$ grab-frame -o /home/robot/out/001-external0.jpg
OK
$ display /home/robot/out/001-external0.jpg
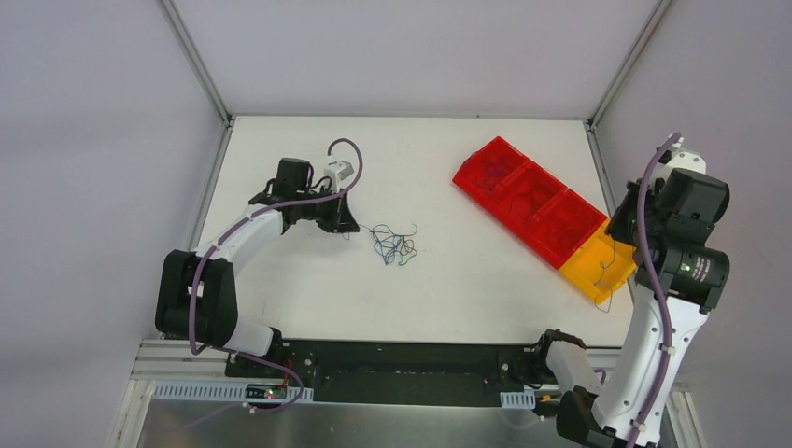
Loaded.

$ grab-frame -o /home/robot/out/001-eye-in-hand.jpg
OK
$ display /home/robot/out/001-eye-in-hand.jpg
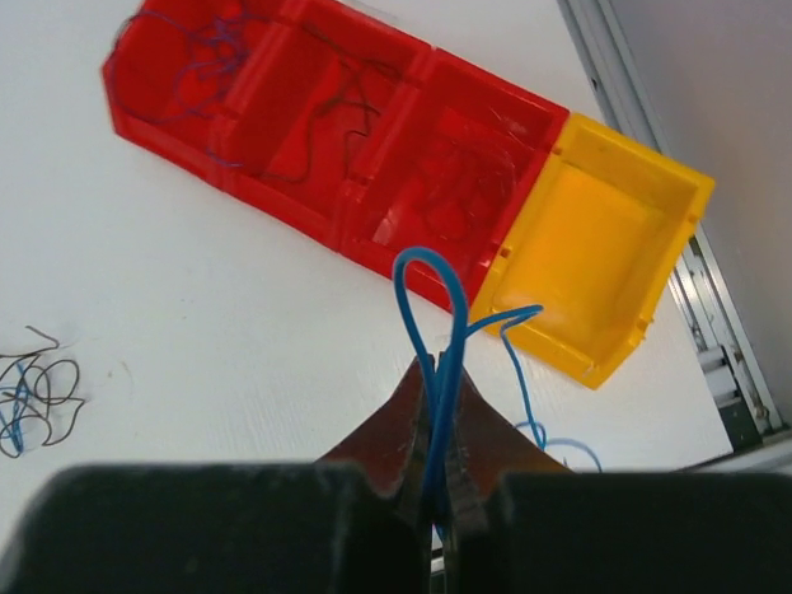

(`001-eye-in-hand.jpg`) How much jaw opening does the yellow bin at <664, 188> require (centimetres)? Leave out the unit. 11.9
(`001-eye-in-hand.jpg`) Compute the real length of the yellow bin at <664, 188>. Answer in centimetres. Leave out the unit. 18.1
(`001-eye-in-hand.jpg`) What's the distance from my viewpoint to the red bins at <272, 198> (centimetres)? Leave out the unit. 46.6
